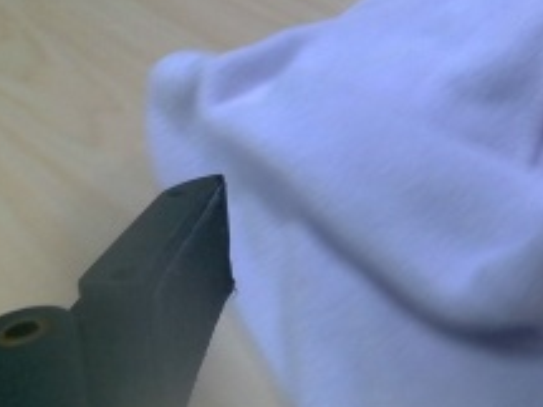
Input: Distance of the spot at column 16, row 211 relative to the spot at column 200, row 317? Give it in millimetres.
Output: ~208 millimetres.
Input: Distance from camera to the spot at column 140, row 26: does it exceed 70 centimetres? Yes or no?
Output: No.
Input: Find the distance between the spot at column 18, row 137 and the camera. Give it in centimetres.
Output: ~29.9 centimetres.
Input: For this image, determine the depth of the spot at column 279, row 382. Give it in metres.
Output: ~0.183 metres.
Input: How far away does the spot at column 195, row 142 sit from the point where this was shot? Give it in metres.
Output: ~0.229 metres.
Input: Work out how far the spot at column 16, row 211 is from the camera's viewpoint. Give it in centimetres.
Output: ~26.7 centimetres.
